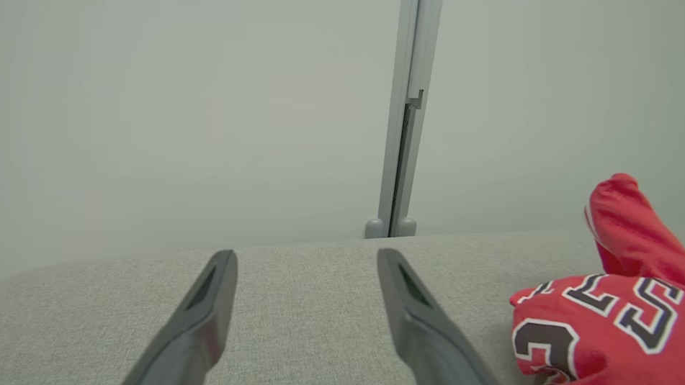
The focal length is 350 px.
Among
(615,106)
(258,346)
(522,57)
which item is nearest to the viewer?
(258,346)

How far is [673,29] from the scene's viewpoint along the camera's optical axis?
2.438 ft

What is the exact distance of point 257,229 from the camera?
73.4cm

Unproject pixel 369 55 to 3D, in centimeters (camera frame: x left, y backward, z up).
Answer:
(-4.6, -65.9, 24.2)

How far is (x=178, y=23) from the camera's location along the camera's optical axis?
57.9 cm

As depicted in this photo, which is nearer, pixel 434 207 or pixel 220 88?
pixel 220 88

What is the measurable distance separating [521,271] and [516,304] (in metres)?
0.148

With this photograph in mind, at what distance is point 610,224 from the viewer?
0.900ft

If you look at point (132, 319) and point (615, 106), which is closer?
point (132, 319)

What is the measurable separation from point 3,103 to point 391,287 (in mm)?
771

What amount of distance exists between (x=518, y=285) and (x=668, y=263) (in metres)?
0.123

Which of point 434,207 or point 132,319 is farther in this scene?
point 434,207

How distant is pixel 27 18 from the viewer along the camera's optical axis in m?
0.527

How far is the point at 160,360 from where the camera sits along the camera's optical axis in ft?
0.202

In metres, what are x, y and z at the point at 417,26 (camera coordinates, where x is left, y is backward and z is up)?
(-0.130, -0.661, 0.290)

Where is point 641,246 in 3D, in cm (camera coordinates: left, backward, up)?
(-20.7, -24.9, -3.8)

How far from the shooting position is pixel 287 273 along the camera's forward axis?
0.349 m

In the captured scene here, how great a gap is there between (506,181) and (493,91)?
0.201 m

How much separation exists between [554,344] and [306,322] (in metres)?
0.171

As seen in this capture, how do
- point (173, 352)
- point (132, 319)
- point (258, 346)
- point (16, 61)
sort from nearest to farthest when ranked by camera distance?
1. point (173, 352)
2. point (258, 346)
3. point (132, 319)
4. point (16, 61)

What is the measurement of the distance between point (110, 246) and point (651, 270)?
816mm

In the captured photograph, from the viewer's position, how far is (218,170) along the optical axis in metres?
0.675

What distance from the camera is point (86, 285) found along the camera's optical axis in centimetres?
32.3
